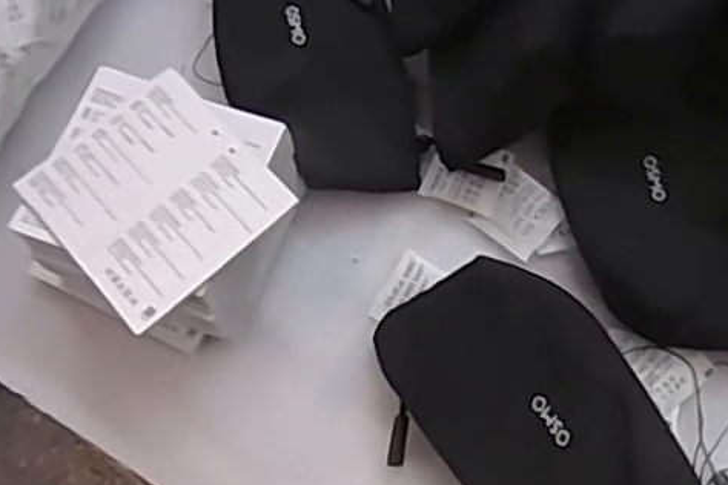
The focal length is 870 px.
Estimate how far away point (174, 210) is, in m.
0.39
